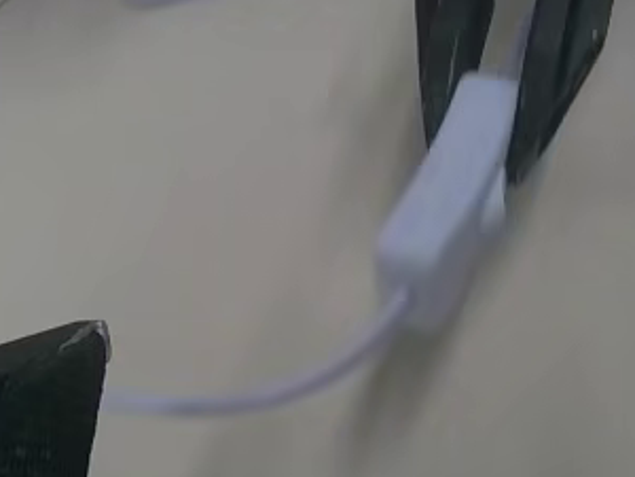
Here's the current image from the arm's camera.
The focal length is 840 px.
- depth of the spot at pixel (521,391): 8 in.
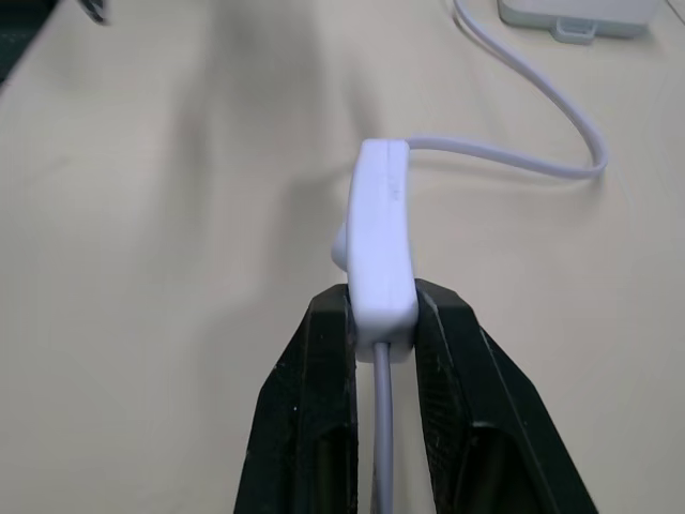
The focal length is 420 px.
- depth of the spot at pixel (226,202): 7 in.
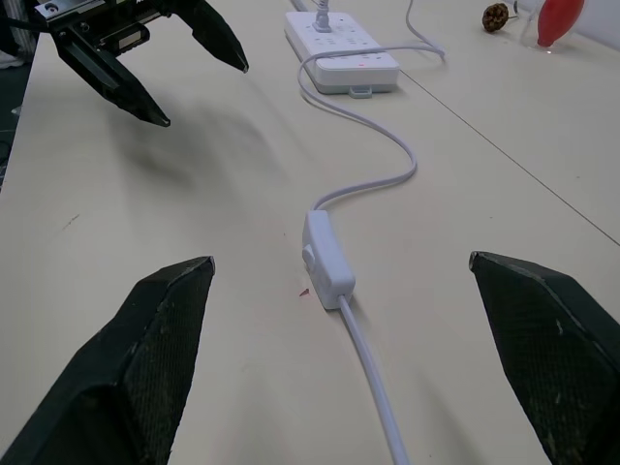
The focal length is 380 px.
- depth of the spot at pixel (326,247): 8 in.
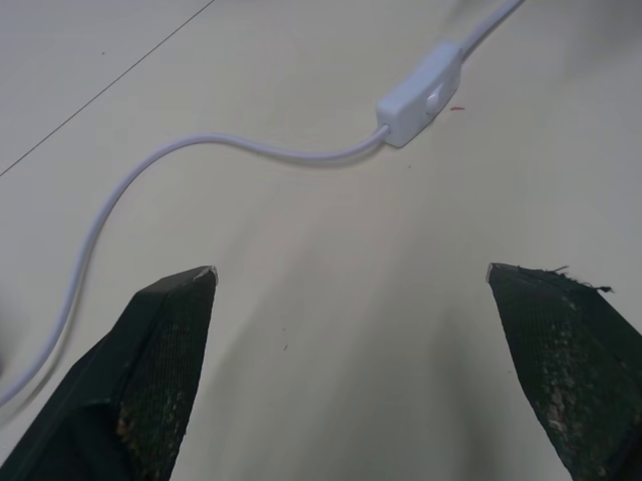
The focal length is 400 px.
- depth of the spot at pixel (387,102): 7 in.
